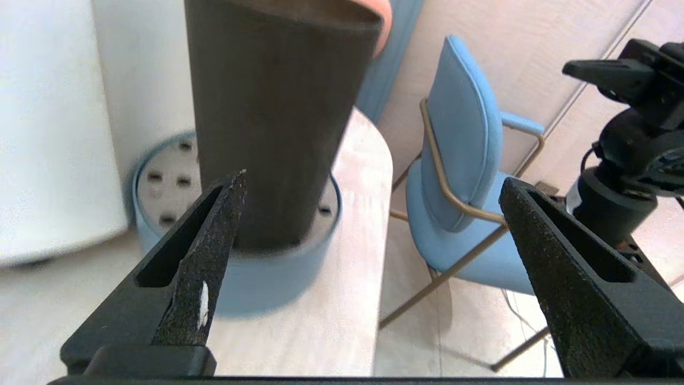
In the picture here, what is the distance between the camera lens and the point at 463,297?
4.286 ft

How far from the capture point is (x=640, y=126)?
36.2 centimetres

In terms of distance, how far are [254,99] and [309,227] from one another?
94mm

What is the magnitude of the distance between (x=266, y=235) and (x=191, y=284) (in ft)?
0.339

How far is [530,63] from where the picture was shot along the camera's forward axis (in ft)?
3.591

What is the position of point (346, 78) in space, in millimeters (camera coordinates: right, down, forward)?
(2, -47, 139)

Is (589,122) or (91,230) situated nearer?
(91,230)

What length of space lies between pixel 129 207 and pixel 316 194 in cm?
12.0

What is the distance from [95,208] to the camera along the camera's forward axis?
0.639ft

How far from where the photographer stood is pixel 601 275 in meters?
0.085

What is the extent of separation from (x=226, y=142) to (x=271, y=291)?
98 millimetres

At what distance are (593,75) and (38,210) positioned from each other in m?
0.449

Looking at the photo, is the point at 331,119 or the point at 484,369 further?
the point at 484,369

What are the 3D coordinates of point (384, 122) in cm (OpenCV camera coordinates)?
(15.1, -27.3, 127.0)

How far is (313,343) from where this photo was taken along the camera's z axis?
21.0 centimetres

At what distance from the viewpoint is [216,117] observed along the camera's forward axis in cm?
14.4

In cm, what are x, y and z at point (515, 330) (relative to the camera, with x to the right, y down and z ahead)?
(63.0, 48.1, 126.6)

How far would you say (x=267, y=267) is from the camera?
0.629 ft

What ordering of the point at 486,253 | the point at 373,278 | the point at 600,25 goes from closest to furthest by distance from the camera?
1. the point at 373,278
2. the point at 486,253
3. the point at 600,25

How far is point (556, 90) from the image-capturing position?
1.133 metres

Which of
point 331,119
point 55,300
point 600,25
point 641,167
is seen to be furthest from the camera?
point 600,25

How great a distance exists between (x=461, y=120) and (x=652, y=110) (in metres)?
0.387
